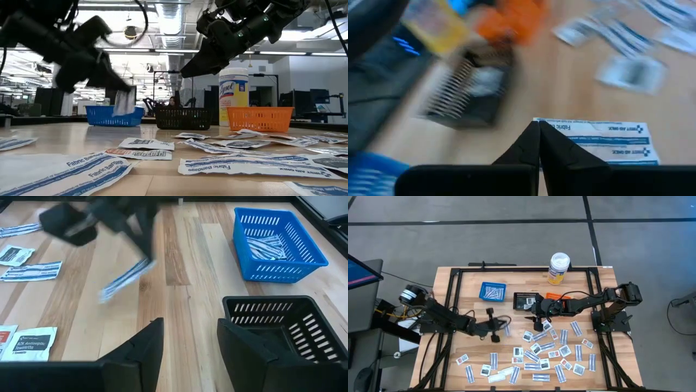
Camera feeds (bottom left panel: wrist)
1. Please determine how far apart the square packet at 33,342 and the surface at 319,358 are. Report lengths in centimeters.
~34.0 cm
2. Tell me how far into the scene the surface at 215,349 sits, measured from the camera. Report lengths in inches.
~8.8 in
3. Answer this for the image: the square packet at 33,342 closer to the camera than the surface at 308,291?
Yes
